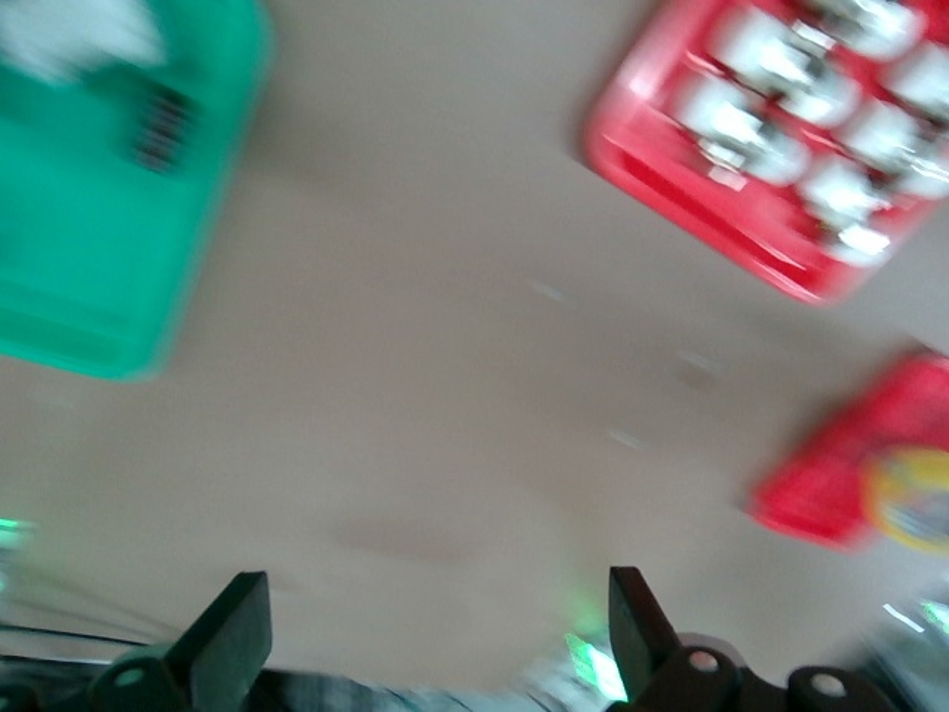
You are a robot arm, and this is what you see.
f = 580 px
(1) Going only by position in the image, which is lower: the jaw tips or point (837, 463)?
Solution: The jaw tips
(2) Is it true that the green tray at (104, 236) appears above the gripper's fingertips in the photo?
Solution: Yep
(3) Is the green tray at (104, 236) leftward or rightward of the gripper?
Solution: left
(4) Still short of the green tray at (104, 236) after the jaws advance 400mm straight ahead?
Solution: Nope
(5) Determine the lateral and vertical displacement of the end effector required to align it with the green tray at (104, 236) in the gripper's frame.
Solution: 279mm to the left, 135mm up
